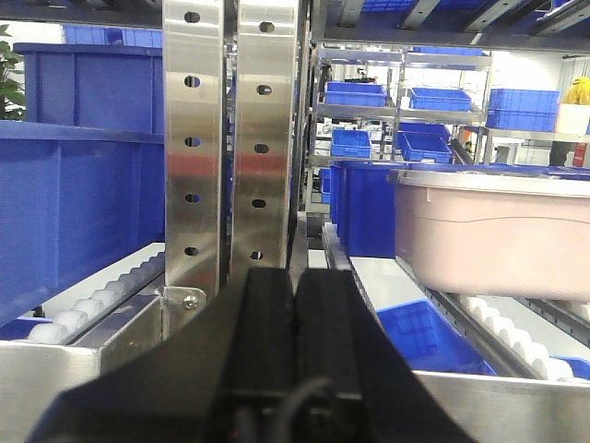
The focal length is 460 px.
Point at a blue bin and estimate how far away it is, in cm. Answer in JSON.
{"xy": [83, 188], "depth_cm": 45.6}
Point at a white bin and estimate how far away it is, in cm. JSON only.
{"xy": [476, 234], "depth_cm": 54.1}
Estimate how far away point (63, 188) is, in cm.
41.5
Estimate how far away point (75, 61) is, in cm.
79.8
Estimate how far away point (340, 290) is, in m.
0.102
